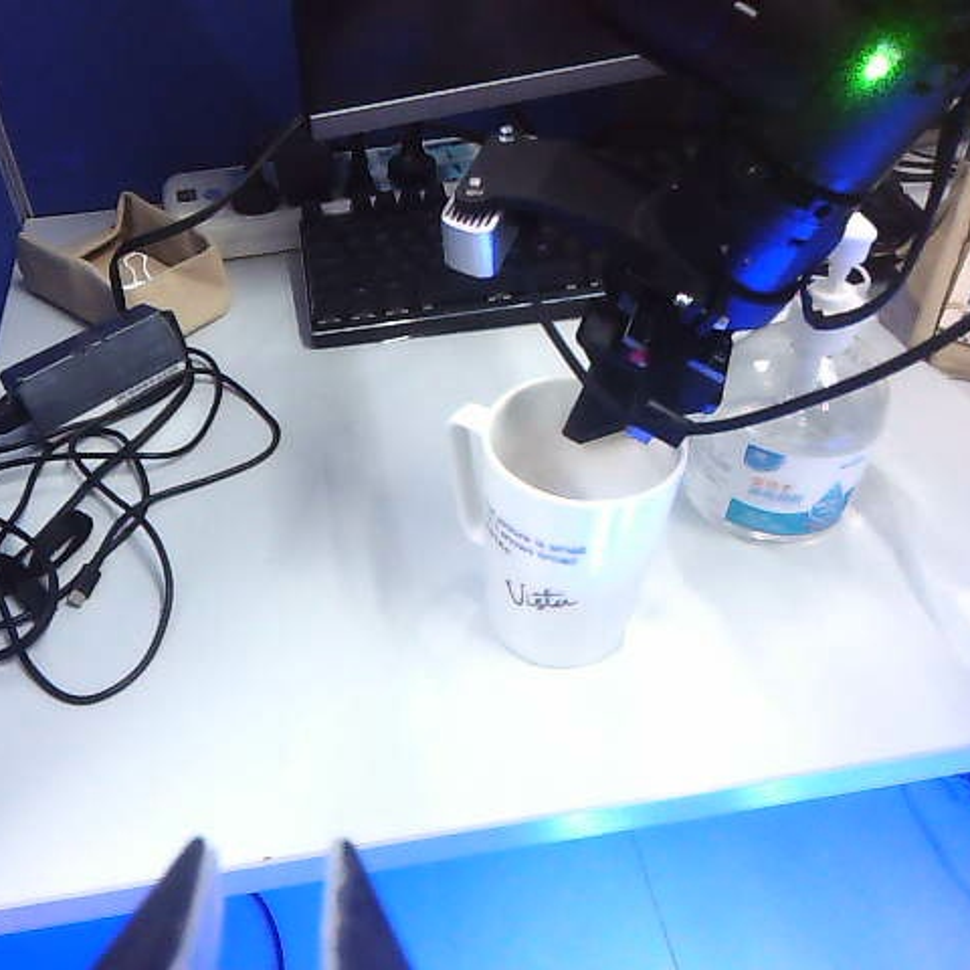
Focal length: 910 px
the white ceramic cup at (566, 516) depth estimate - 0.361m
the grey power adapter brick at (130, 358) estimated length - 0.110m
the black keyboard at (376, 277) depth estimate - 0.651m
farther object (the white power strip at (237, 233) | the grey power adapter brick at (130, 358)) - the white power strip
